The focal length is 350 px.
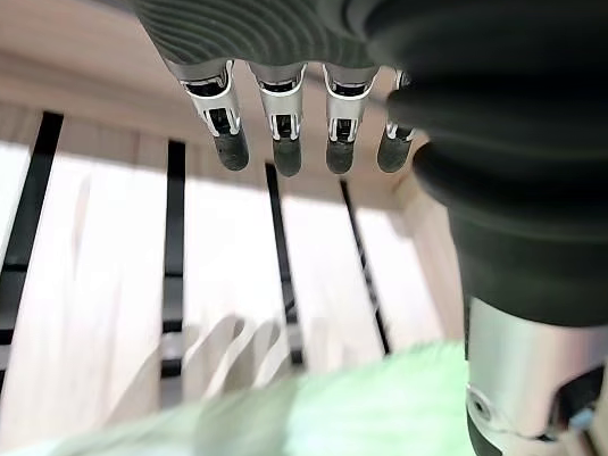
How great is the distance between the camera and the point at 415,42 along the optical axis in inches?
2.04

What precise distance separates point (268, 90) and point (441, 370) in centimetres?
15.3

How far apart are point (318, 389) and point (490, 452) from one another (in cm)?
12.5

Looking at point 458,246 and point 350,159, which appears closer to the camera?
point 458,246

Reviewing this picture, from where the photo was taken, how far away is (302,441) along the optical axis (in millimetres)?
164

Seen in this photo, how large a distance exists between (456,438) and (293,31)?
174mm

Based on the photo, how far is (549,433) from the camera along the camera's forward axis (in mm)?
57

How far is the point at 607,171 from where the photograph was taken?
43 millimetres

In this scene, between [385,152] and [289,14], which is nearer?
[289,14]

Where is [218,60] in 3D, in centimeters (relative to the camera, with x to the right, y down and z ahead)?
(-2.3, -4.6, 10.2)

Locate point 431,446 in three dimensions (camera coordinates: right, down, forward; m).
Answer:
(0.059, 0.101, 0.158)

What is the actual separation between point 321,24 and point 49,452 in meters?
0.177

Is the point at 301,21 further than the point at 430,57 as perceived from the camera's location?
Yes

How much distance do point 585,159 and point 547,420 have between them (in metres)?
0.044

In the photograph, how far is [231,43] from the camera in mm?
84

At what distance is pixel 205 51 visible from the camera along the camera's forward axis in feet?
0.294

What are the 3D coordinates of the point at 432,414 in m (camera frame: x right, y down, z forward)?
(0.061, 0.089, 0.164)

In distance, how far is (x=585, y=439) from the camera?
0.178 meters

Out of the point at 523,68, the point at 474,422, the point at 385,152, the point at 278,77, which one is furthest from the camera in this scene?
the point at 385,152

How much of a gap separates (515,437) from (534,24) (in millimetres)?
65

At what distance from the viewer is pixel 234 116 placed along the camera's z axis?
151 mm

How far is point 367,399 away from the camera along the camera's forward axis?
0.176 meters

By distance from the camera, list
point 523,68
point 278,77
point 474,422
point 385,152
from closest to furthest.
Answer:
point 523,68
point 474,422
point 278,77
point 385,152
